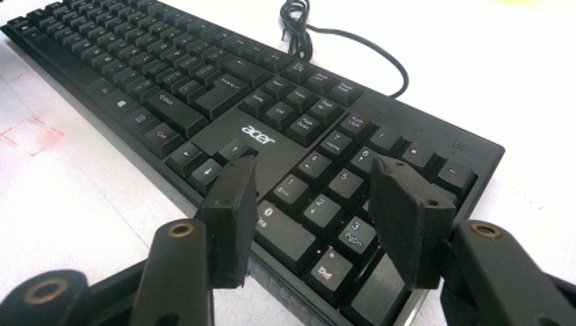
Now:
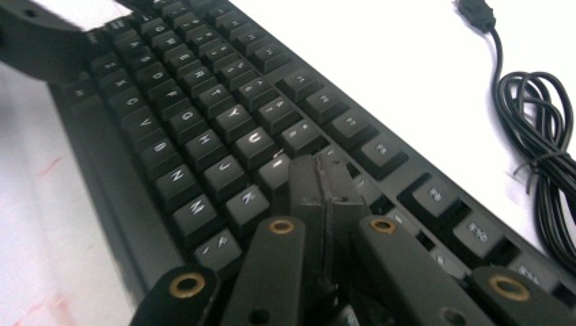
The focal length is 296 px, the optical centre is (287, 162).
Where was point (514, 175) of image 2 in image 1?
[282, 39]
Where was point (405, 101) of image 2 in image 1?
[234, 22]
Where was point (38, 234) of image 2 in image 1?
[17, 100]
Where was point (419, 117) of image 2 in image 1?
[240, 27]
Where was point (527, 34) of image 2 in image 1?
out of view
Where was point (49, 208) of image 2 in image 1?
[22, 91]
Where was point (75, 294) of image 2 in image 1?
[44, 114]
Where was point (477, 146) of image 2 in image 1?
[268, 32]
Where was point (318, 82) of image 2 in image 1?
[176, 11]
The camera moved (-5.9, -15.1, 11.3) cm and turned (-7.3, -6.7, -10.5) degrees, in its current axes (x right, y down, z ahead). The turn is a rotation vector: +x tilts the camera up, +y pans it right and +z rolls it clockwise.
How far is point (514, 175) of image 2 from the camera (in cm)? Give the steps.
In image 1: (282, 39)
Lens distortion: small
Without the rotation = (282, 39) rotated by (7.3, 6.7, 10.5) degrees = (345, -5)
Parallax in y = -5 - 175 = -180 px
Pixels from centre = -5 - 162 = -167 px
Depth = (focal length · move down - pixels from centre · move ahead) / parallax = (296 · (-15.1) - (-167) · 11.3) / (-180) = (-4469.6 - (-1887.1)) / (-180) = -2582.5 / (-180) = 14.3 cm
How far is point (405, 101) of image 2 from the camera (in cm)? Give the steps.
In image 1: (234, 22)
Lens distortion: small
Without the rotation = (234, 22) rotated by (7.3, 6.7, 10.5) degrees = (298, -30)
Parallax in y = -30 - 101 = -131 px
Pixels from centre = -30 - 162 = -192 px
Depth = (focal length · move down - pixels from centre · move ahead) / parallax = (296 · (-15.1) - (-192) · 11.3) / (-131) = (-4469.6 - (-2169.6)) / (-131) = -2300 / (-131) = 17.6 cm
